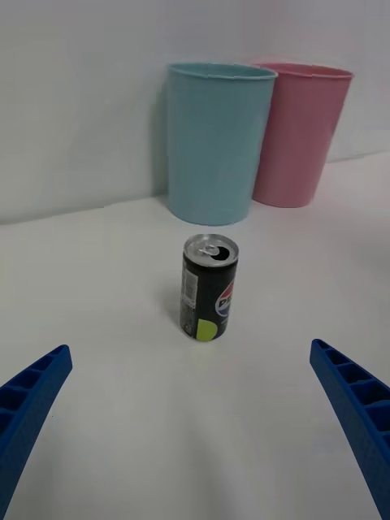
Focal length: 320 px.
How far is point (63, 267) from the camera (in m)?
0.435
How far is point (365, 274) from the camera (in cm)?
44.9
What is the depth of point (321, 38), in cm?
60.5
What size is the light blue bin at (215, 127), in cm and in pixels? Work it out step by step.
Actual size ≈ 26.3 cm
Edge pixels: (214, 224), (223, 64)
Size in pixels = sqrt((223 - 214)^2 + (224 - 64)^2) = 160 px
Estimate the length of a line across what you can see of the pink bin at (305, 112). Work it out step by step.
Actual size ≈ 26.2 cm
Edge pixels: (298, 206), (307, 65)
Size in pixels = sqrt((307 - 298)^2 + (206 - 65)^2) = 141 px
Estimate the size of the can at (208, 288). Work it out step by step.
Actual size ≈ 11.3 cm
Edge pixels: (206, 341), (211, 234)
Size in pixels = sqrt((211 - 206)^2 + (341 - 234)^2) = 107 px
